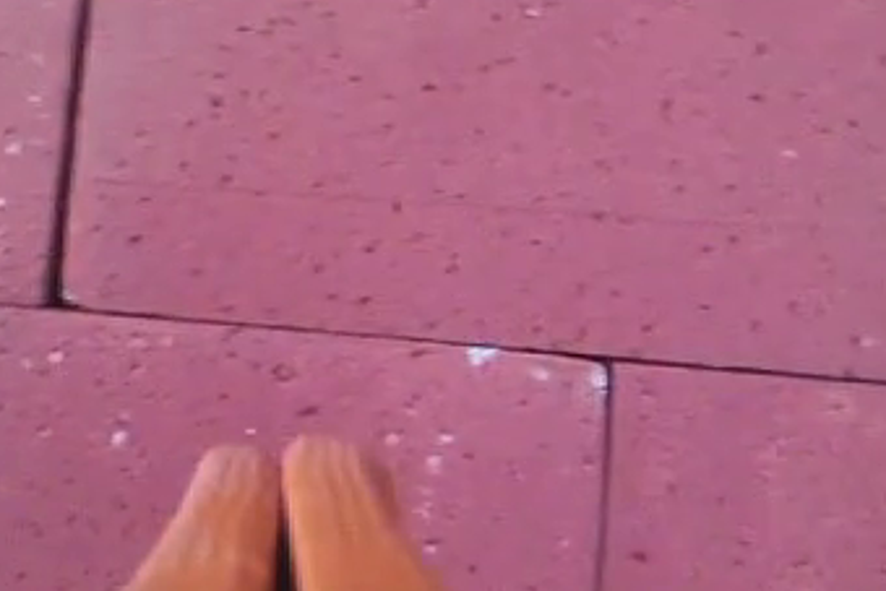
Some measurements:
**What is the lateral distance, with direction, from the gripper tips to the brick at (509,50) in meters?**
right 0.045

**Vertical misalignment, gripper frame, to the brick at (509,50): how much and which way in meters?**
up 0.010

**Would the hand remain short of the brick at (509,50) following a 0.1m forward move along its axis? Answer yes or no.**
Yes

